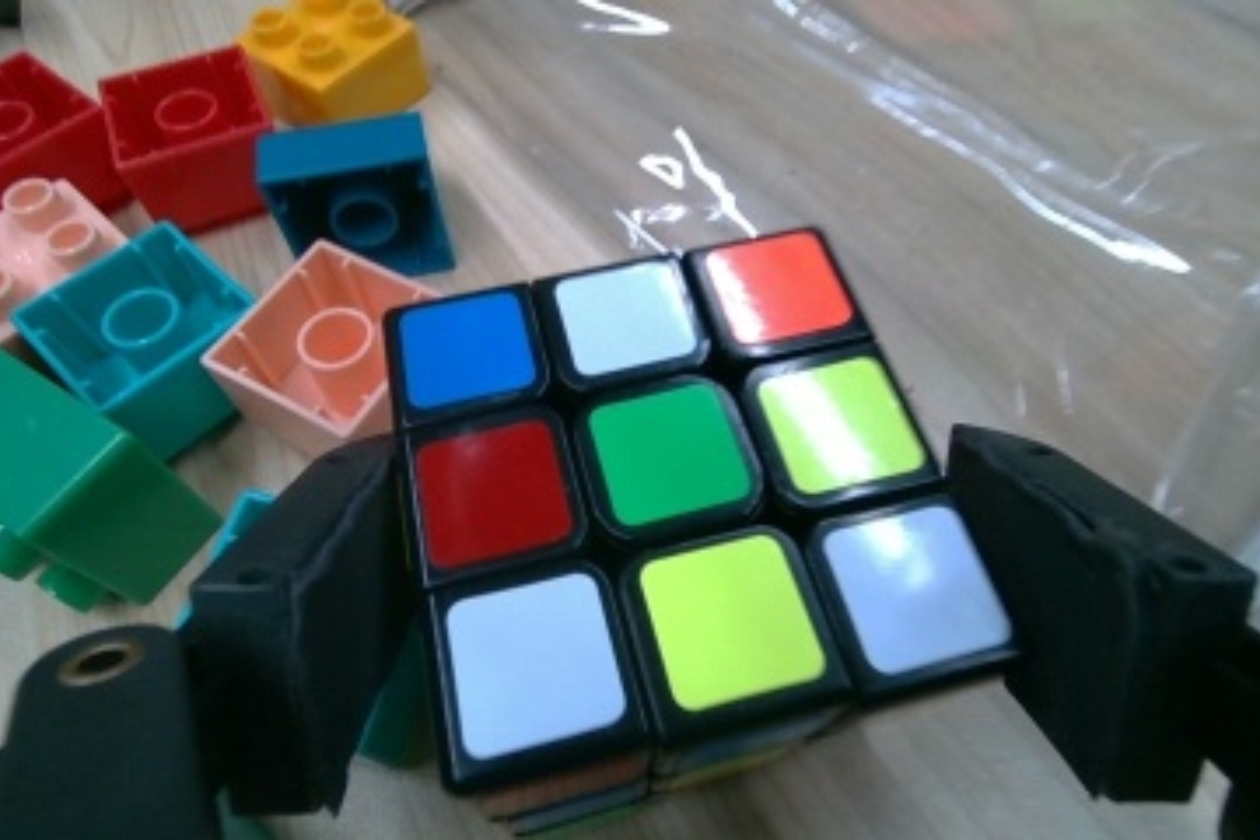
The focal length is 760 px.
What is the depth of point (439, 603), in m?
0.072
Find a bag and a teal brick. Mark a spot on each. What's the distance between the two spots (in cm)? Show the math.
Bag: pixel (1062, 194), depth ≈ 18.0 cm
Teal brick: pixel (138, 351), depth ≈ 13.4 cm
Difference in the image plane ≈ 19.5 cm
Depth difference = 18.0 - 13.4 = 4.6 cm
Total distance = sqrt(difference in the image plane^2 + depth difference^2) = sqrt(19.5^2 + 4.6^2) = 20.0 cm
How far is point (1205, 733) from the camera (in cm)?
6.2
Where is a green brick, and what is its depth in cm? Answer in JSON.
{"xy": [33, 463], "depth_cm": 11.0}
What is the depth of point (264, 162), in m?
0.142
